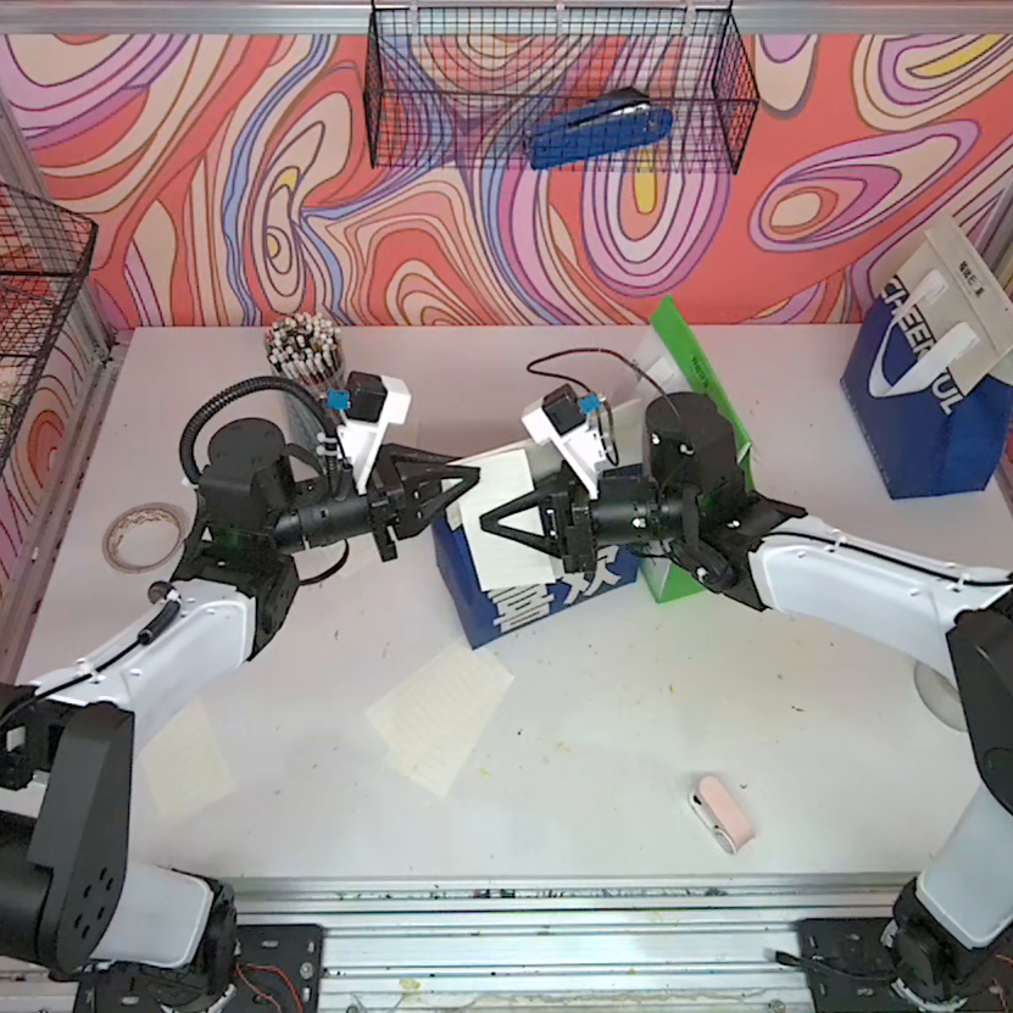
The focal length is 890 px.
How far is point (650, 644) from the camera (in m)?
0.944
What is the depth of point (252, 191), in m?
1.094
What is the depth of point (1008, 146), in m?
1.051
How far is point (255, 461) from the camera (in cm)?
65.6
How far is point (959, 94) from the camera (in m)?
1.002
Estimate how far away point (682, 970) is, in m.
0.763
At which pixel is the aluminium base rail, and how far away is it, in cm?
(569, 992), 74.3 cm
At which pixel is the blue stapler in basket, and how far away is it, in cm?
(625, 118), 90.1 cm
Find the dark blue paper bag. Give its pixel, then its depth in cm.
(919, 421), 95.8 cm
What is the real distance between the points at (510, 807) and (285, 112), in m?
0.776
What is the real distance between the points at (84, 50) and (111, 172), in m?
0.153
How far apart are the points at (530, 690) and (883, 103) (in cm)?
76.5
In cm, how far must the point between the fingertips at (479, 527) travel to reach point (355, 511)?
12.5
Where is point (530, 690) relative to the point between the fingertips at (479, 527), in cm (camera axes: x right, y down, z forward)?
5.1, 18.0, 11.6
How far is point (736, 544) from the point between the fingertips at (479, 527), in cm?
23.2
